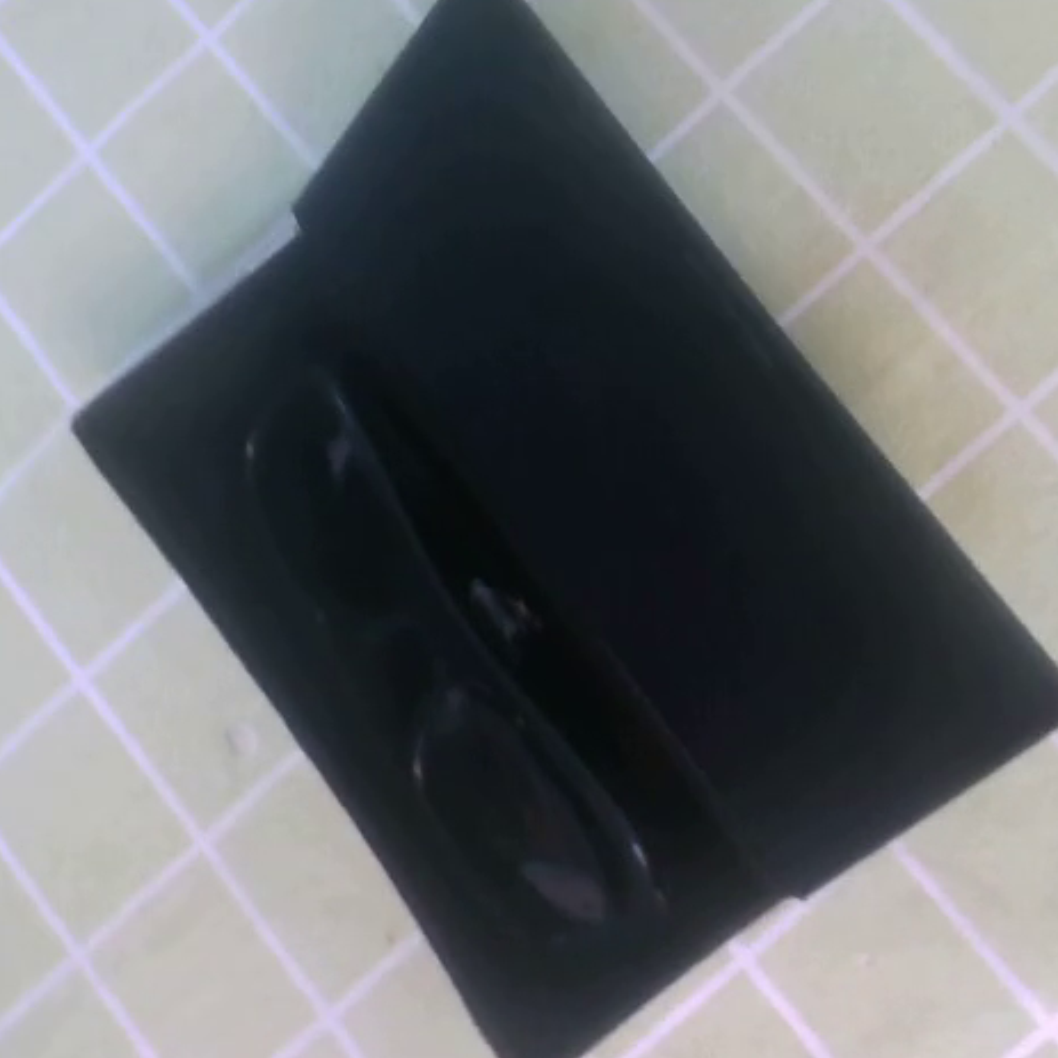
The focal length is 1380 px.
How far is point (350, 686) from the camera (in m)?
0.27
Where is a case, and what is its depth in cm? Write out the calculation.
Pixel: (698, 583)
Edges: (284, 247), (805, 895)
Size in the image = sqrt((805 - 284)^2 + (895 - 247)^2) = 831 px
Actual size ≈ 16.1 cm
Depth = focal length * actual size / size in the image = 1380 * 16.1 / 831 = 26.7 cm
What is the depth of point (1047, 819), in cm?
28.2
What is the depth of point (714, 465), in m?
0.24
